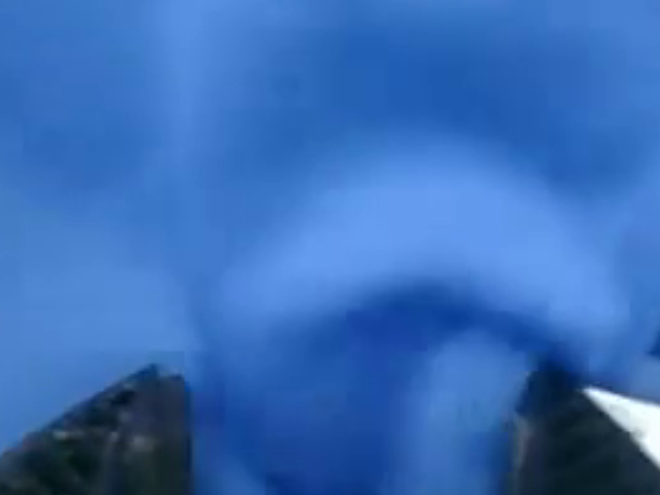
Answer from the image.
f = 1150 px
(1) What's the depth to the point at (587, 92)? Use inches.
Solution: About 4.9 in
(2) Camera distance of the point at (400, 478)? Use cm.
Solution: About 13.3 cm
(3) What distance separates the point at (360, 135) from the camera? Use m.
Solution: About 0.128 m
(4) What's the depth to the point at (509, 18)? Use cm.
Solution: About 12.4 cm
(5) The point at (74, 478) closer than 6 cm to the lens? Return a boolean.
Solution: False
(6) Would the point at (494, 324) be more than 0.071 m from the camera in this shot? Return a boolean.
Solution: True
